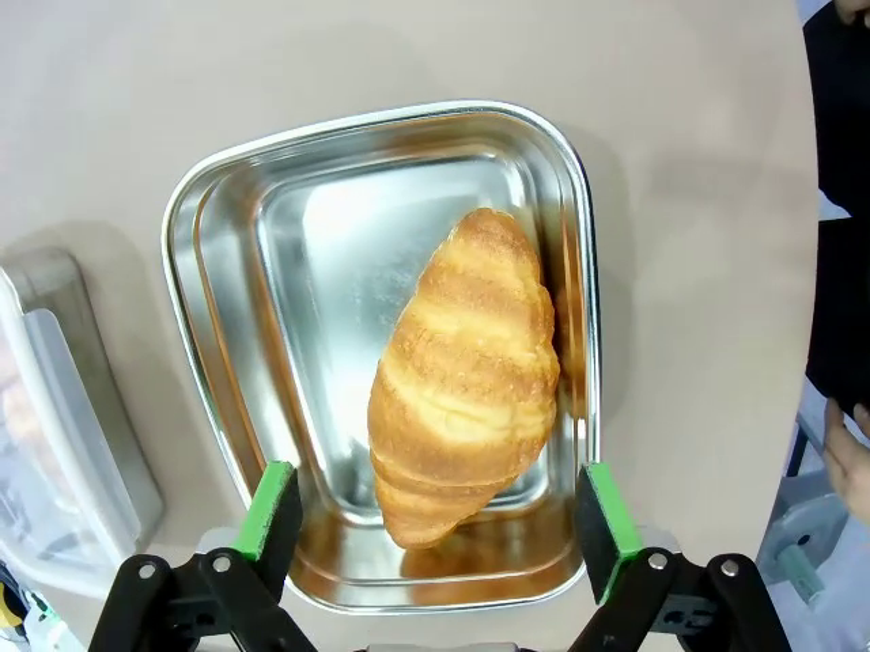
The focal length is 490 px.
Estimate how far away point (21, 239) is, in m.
0.194
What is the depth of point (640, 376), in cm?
20.0
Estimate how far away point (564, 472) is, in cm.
19.2
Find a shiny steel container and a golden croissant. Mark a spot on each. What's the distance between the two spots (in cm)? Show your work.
Shiny steel container: pixel (233, 326), depth ≈ 16.5 cm
Golden croissant: pixel (466, 371), depth ≈ 15.4 cm
Offset in the image plane ≈ 8.3 cm
Depth offset = 16.5 − 15.4 = 1.1 cm
Distance = √(offset in the image plane² + depth offset²) = √(8.3² + 1.1²) = 8.4 cm
